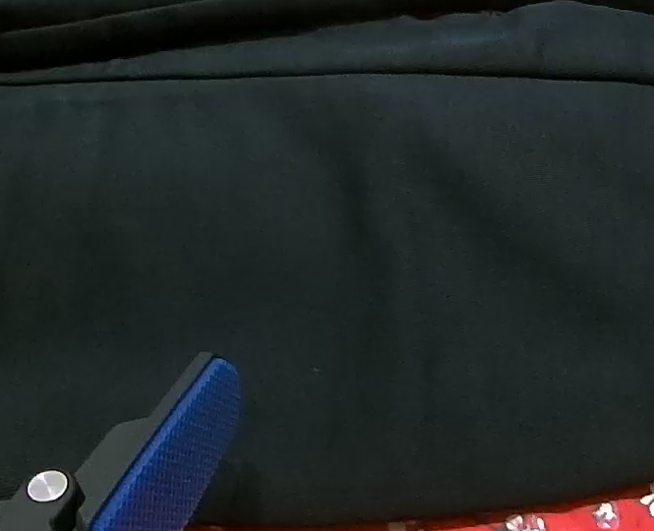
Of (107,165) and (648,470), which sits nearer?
(648,470)

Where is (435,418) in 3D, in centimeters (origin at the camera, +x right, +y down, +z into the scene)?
(2.6, 3.9, 15.0)

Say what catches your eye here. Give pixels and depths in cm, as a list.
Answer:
- pants (395, 180): 18.3 cm

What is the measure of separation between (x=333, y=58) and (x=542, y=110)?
0.080 metres

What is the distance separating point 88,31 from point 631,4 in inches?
9.41

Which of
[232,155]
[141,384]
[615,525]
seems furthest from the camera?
[232,155]

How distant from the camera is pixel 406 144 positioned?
189 millimetres

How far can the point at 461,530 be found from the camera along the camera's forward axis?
0.142 meters

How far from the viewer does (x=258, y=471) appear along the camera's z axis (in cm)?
15.0

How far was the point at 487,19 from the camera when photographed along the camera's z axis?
8.69 inches

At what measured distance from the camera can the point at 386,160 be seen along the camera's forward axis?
186 millimetres

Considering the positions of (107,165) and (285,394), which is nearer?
(285,394)

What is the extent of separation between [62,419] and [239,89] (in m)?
0.126

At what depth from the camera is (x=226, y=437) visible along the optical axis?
12.4cm

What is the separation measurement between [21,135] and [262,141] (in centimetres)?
10.4

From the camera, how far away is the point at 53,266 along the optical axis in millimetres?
185

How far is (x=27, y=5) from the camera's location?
0.241 meters

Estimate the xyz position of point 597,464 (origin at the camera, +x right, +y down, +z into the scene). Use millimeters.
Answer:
(66, 53, 139)
